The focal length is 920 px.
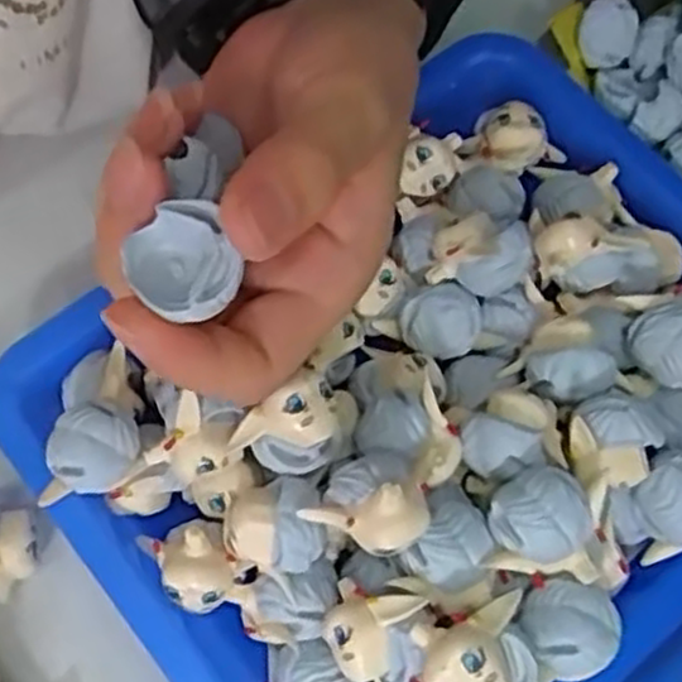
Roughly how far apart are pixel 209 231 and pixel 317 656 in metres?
0.120

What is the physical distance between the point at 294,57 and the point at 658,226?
0.146 metres

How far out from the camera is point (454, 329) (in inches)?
10.78

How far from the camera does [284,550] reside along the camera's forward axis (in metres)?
0.229

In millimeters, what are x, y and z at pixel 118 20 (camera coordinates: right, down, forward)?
(-63, -90, 253)

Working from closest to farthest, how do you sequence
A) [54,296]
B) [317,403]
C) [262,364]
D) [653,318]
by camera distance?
[262,364]
[317,403]
[653,318]
[54,296]

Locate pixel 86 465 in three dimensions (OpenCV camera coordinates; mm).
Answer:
(-65, 31, 228)

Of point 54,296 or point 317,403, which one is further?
point 54,296

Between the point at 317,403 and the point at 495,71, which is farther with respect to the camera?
the point at 495,71

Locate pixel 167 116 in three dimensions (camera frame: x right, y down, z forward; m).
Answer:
(-0.039, -0.050, 0.203)

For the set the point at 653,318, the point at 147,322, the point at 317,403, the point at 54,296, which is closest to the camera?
the point at 147,322

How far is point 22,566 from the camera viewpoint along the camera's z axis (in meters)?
0.249

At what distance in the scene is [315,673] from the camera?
9.28 inches

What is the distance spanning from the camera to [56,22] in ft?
0.755

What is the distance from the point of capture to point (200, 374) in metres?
0.188

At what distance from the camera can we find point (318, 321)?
0.208 m

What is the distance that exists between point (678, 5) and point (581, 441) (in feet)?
0.611

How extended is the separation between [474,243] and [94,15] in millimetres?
124

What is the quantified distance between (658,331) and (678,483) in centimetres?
4.4

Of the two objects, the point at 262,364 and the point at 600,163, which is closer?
the point at 262,364

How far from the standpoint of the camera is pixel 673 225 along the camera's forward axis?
29.8 centimetres

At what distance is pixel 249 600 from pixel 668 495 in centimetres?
11.4

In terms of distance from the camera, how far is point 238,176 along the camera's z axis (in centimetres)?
17.6
